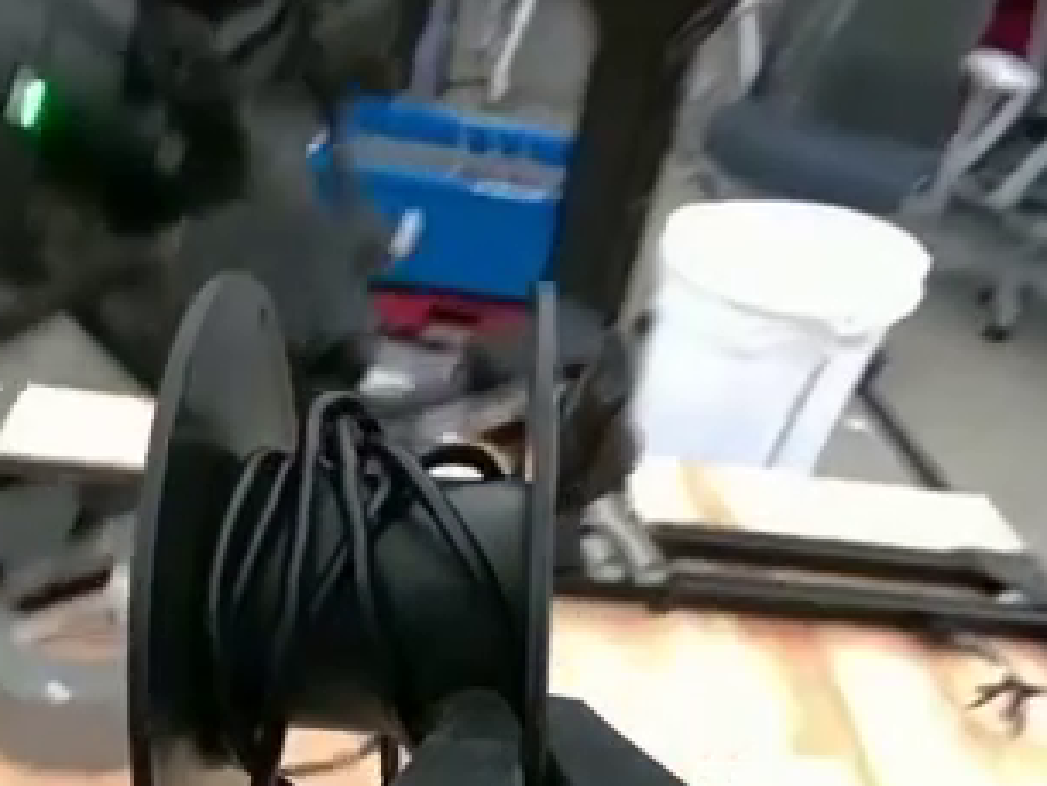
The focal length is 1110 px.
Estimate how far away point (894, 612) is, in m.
0.736
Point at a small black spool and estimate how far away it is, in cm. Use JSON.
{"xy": [372, 677], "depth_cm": 12.5}
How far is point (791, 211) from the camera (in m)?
1.936
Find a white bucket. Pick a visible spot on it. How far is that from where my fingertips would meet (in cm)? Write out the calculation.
Where the fingertips would meet: pixel (528, 736), depth ~ 10.9 cm
White bucket: pixel (794, 279), depth ~ 176.2 cm
Ahead = object depth - fingertip depth = 176.2 - 10.9 = 165.3 cm
Right of the fingertips ~ 58.4 cm
Down from the fingertips ~ -44.5 cm
Total distance = sqrt(ahead**2 + right**2 + down**2) = sqrt(165.3**2 + 58.4**2 + (-44.5)**2) = 180.9 cm
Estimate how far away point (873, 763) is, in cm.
63.5
